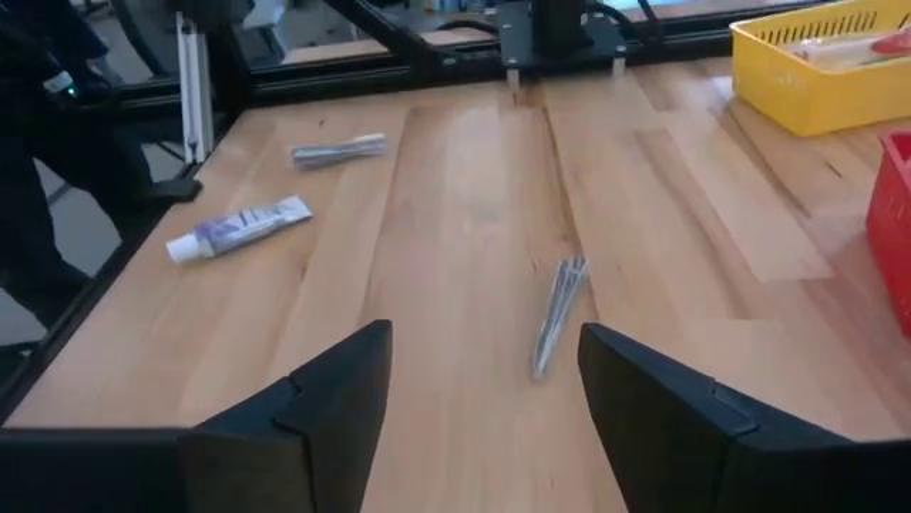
<question>Measure the gap from the fingertips to the red bin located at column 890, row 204. Tell me briefly.</question>
<answer>26.0 centimeters.</answer>
